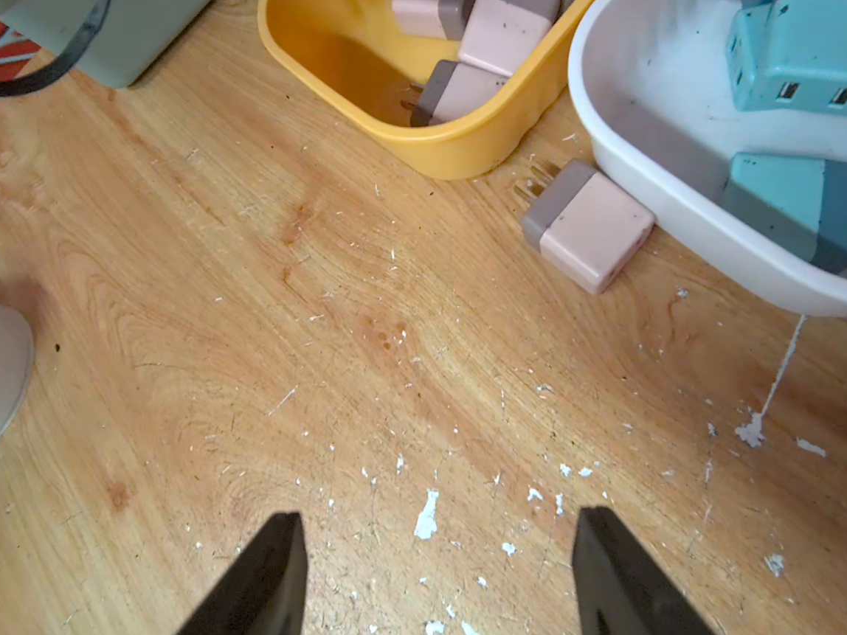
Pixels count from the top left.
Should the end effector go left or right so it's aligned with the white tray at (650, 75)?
Right.
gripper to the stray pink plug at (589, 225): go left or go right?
Right.
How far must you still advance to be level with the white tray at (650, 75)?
0.208 meters.
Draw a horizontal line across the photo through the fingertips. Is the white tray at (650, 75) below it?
No.
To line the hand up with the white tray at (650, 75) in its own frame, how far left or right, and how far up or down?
Right 0.108 meters and up 0.050 meters.
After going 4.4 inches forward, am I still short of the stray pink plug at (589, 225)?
Yes.
